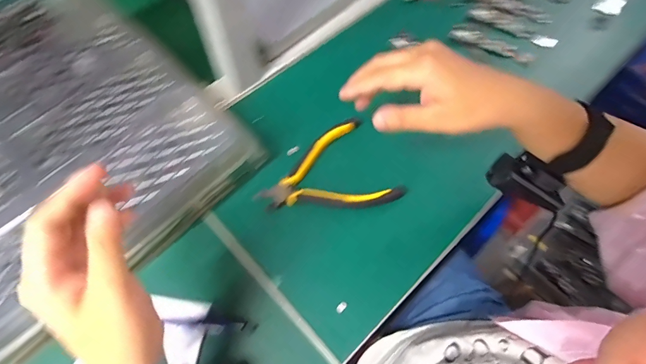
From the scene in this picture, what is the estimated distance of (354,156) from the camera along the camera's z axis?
391mm

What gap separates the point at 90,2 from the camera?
461mm

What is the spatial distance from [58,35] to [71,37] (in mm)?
16

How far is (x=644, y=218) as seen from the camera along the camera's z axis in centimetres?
29.4

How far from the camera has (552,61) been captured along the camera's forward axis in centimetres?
51.2

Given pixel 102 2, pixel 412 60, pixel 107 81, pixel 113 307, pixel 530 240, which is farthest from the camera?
pixel 530 240

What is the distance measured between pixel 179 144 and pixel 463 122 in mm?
270

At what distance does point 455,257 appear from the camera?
54.5cm

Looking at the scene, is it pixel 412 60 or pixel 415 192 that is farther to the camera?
pixel 415 192

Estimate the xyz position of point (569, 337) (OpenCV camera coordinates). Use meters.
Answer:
(0.172, 0.109, 0.252)

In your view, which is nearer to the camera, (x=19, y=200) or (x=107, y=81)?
(x=19, y=200)

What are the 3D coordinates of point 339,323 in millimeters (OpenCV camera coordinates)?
(17, 141, 361)

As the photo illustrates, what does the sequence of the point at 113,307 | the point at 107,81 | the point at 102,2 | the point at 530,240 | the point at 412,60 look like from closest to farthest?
the point at 113,307 < the point at 412,60 < the point at 107,81 < the point at 102,2 < the point at 530,240

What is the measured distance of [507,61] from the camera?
490mm

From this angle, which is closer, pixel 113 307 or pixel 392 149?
pixel 113 307

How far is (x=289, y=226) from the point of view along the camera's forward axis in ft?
1.275

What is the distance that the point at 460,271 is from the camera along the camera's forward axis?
0.531 metres

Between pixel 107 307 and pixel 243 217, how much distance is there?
0.617 feet

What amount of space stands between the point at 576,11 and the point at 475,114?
1.415 ft

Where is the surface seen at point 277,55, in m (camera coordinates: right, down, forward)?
(-0.057, -0.159, 0.453)

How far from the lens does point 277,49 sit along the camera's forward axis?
0.453 m

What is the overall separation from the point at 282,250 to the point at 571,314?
267 mm

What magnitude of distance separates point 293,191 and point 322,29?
225 mm
